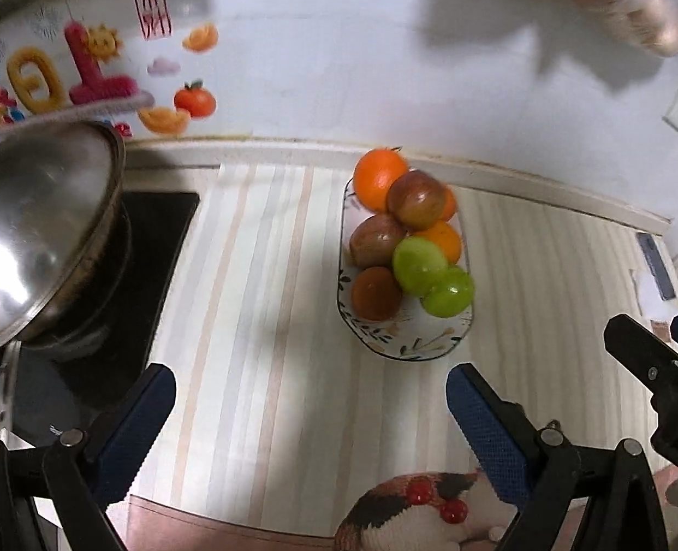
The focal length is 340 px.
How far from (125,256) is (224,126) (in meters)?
0.233

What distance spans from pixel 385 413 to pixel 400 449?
0.144ft

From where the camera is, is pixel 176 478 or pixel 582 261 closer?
pixel 176 478

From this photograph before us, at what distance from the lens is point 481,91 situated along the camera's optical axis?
356 millimetres

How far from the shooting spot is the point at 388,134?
436 mm

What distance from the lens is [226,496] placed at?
273mm

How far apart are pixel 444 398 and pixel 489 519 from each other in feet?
0.531

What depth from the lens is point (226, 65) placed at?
33.9cm

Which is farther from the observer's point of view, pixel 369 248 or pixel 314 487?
pixel 369 248

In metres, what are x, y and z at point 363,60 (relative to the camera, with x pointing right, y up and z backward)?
(0.034, 0.252, -0.336)

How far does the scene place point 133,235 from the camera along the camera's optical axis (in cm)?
40.0

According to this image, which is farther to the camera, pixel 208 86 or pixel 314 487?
pixel 208 86

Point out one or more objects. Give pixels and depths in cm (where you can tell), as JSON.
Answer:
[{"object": "steel wok lid", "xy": [17, 231]}, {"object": "oval white plate", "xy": [416, 346], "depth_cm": 35.2}]

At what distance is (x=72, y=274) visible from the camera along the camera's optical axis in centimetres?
21.8

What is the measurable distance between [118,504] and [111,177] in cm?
35.3

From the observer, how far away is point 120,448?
64 mm

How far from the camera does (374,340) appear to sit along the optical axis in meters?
0.348

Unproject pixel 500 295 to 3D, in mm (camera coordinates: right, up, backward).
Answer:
(216, -27, -409)
